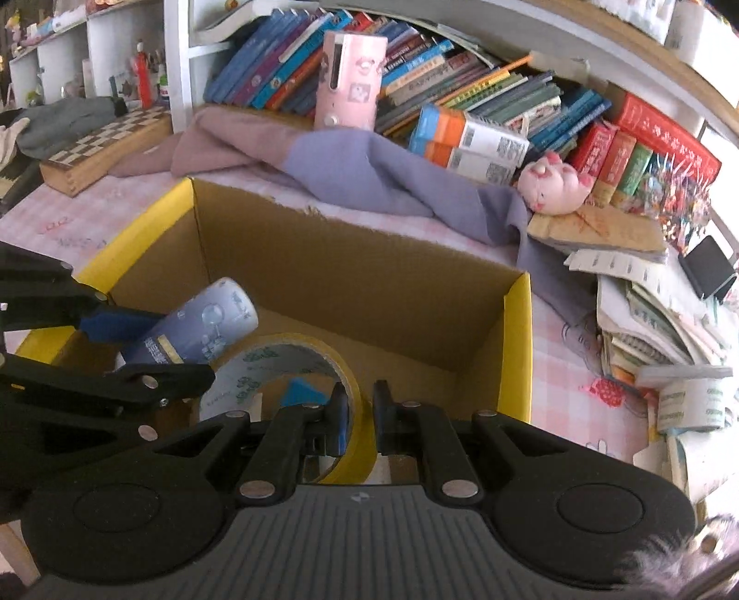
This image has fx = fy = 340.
I'd like the distance from the camera to the point at x=120, y=143. Measure in mm. Leave out the unit.
425
I'd like the distance from the camera to the point at x=157, y=243. Measure in mm. Leave out the unit.
203
I'd like the distance from the camera to the point at x=557, y=499. Measure in mm. Leave out the unit.
48
I'd like the distance from the camera to the point at x=262, y=115. Measure in mm. Leave out the unit.
508
I'd like the distance from the camera to the point at x=68, y=225. Measure in mm. Leave out the unit.
344
